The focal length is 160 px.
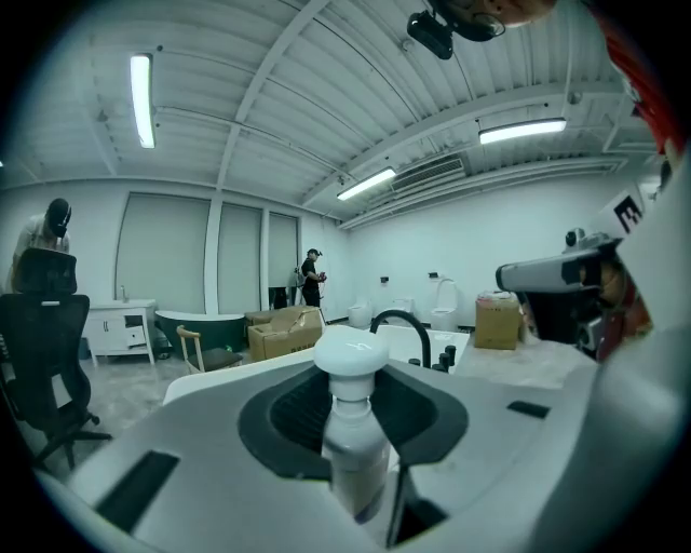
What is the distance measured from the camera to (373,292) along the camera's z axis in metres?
4.057

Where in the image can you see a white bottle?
(351,432)

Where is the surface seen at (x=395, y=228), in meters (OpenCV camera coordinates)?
(1.108, -1.100, 3.612)

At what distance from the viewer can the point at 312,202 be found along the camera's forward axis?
137.44 inches

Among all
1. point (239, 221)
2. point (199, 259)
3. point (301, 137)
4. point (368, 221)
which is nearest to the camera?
point (301, 137)

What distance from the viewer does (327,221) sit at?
4.158 metres

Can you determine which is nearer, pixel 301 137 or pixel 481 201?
pixel 301 137

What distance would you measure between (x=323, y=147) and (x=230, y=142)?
1.269 meters

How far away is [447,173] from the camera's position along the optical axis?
2.133 meters

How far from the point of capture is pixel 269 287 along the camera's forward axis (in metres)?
3.074

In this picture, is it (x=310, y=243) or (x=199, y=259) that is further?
(x=310, y=243)

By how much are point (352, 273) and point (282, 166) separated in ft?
10.147

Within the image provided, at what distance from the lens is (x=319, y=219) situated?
12.982 feet

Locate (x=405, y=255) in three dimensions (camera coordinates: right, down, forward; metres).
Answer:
(1.268, -0.451, 3.461)

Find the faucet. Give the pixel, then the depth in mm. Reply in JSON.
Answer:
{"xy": [425, 344], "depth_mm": 408}

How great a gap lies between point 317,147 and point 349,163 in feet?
1.884

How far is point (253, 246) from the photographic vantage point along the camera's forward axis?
9.490 feet

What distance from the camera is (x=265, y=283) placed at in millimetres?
2920

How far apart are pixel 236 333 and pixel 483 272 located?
4.076m
